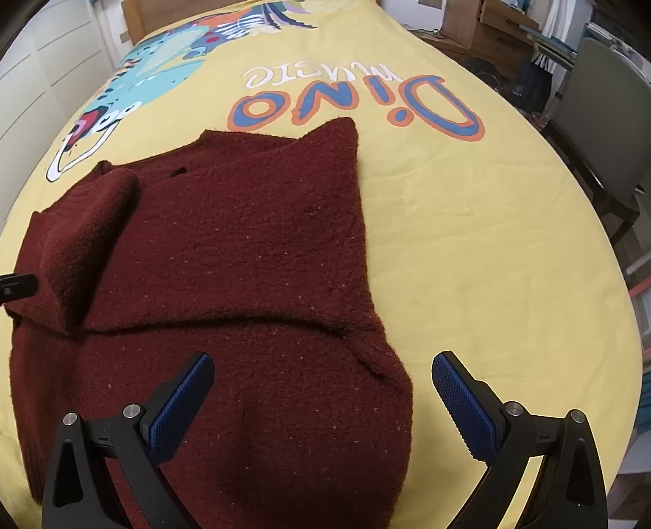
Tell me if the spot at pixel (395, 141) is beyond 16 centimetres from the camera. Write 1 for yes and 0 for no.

1

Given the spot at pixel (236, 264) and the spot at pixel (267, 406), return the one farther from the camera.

The spot at pixel (236, 264)

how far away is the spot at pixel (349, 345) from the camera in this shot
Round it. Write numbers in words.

Sixteen centimetres

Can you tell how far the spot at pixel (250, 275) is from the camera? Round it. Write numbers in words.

Seventeen centimetres

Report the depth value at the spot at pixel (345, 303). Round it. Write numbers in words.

Sixteen centimetres

